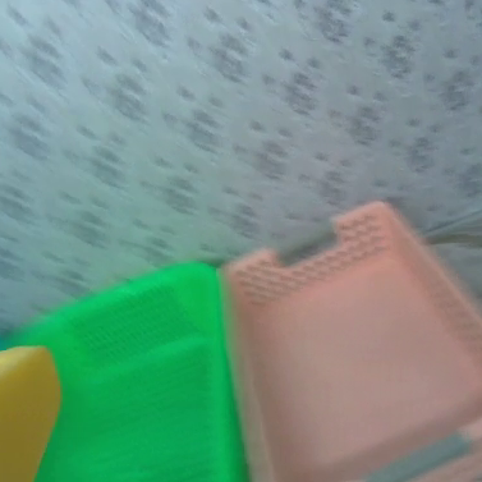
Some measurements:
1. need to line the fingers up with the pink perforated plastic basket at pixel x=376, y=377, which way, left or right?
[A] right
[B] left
[A]
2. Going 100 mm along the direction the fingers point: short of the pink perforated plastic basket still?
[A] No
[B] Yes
[B]
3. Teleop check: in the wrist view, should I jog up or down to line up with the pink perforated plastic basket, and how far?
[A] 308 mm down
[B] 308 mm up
[A]
